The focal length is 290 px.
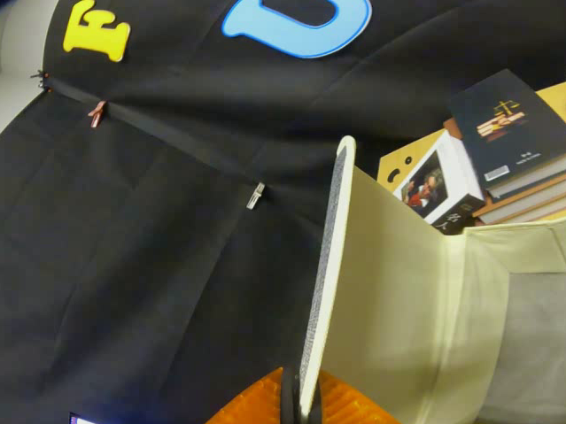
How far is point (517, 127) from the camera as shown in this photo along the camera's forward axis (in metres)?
0.31

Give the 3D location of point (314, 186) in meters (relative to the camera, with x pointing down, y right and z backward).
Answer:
(-0.108, 0.111, -1.048)

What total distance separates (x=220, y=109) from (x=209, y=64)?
7.18 inches

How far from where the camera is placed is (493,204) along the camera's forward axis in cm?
35.1

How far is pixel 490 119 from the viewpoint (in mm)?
373

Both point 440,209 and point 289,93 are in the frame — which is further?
point 289,93

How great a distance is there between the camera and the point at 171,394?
2.109 feet

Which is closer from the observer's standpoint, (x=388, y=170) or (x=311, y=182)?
(x=388, y=170)

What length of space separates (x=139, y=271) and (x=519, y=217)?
905 millimetres

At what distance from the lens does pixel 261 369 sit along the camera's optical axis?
0.81 metres

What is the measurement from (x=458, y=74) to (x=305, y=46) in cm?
38.2

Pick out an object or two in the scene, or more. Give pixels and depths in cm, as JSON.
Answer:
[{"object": "white box", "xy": [399, 306], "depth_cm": 20.0}]

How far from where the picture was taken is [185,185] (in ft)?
3.03

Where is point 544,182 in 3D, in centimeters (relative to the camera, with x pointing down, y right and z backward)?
(-6.4, 34.6, -27.1)

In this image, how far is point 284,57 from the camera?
2.175 feet

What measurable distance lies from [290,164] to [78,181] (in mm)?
710

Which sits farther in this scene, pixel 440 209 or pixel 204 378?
pixel 204 378

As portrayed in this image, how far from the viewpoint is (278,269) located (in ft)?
3.20
